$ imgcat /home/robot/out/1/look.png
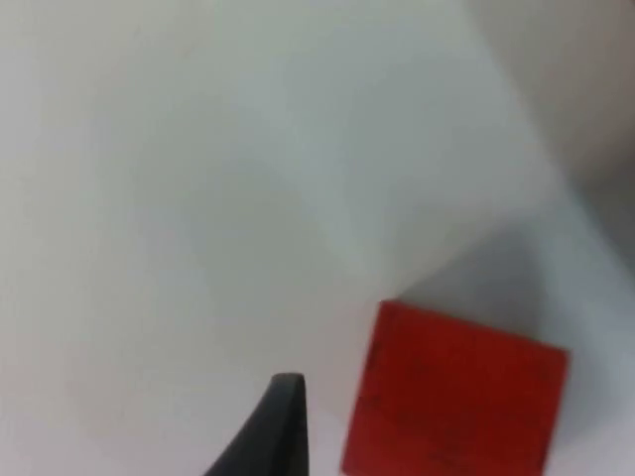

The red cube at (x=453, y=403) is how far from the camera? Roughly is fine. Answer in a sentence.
Along the camera's viewing axis, the red cube at (x=453, y=403) is 0.16 meters out.
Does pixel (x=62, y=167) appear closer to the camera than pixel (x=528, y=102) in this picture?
Nope
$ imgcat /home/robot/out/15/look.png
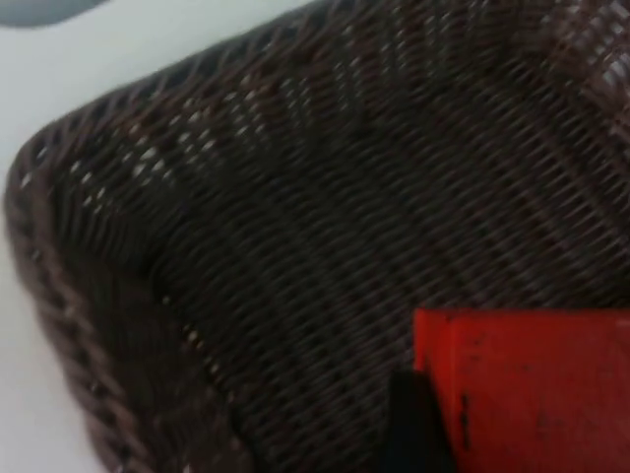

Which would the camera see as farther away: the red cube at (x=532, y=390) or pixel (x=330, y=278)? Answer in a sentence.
Between pixel (x=330, y=278) and the red cube at (x=532, y=390), the one that lies farther from the camera is pixel (x=330, y=278).
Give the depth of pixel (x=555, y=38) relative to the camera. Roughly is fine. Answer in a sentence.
The image puts pixel (x=555, y=38) at a depth of 0.30 meters.
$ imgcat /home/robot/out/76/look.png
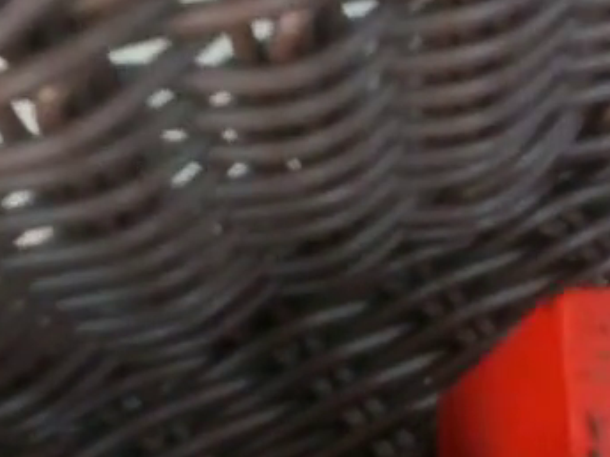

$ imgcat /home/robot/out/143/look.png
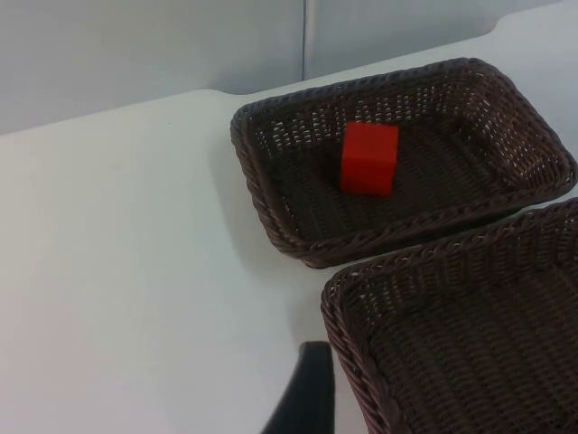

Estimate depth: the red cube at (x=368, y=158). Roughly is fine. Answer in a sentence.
The camera sees the red cube at (x=368, y=158) at a depth of 0.51 meters.
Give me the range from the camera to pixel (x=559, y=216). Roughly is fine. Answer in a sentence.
The z-distance from the camera to pixel (x=559, y=216) is 0.48 meters.
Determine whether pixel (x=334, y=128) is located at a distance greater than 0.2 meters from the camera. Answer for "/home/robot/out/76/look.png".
Nope
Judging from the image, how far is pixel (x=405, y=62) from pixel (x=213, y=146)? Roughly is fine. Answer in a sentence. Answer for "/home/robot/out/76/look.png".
The Euclidean distance from pixel (x=405, y=62) to pixel (x=213, y=146) measures 0.02 meters.
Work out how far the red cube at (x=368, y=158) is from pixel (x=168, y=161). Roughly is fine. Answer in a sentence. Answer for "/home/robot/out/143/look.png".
Measured point to point, the red cube at (x=368, y=158) and pixel (x=168, y=161) are 0.22 meters apart.
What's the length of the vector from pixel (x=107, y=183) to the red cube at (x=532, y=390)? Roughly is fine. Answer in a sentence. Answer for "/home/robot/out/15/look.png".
Measured point to point, pixel (x=107, y=183) and the red cube at (x=532, y=390) are 0.18 meters apart.
